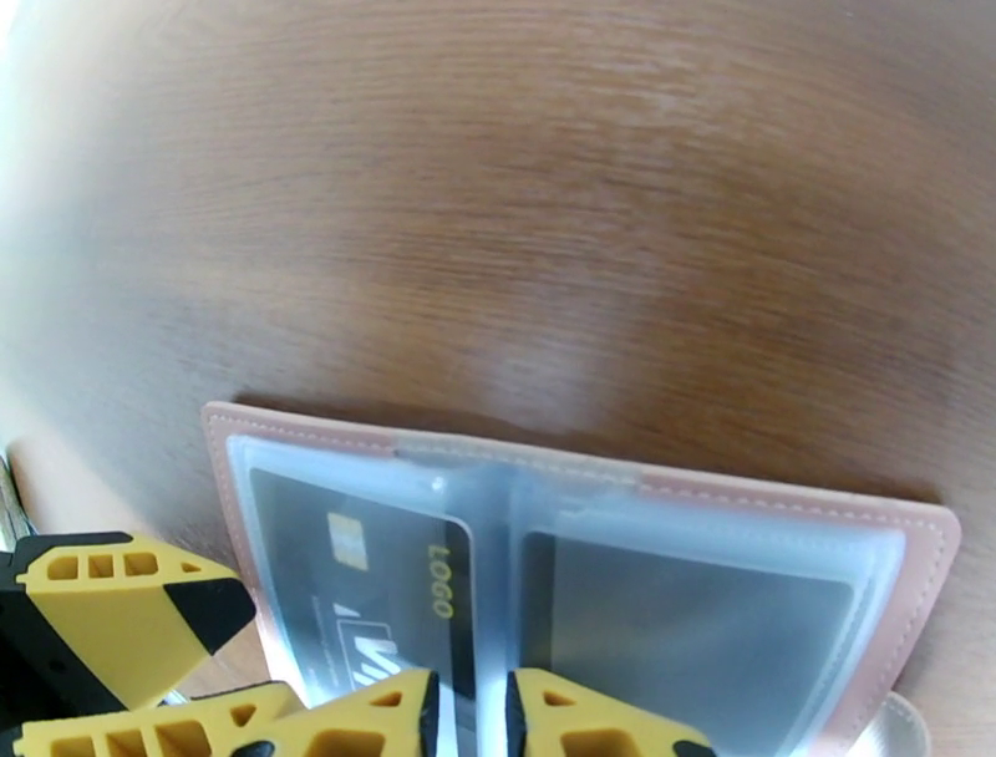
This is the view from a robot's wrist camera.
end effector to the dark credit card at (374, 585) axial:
21 millimeters
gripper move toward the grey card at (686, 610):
right by 31 millimeters, then up by 18 millimeters, then back by 2 millimeters
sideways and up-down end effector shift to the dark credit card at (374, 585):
left by 27 millimeters, then up by 2 millimeters
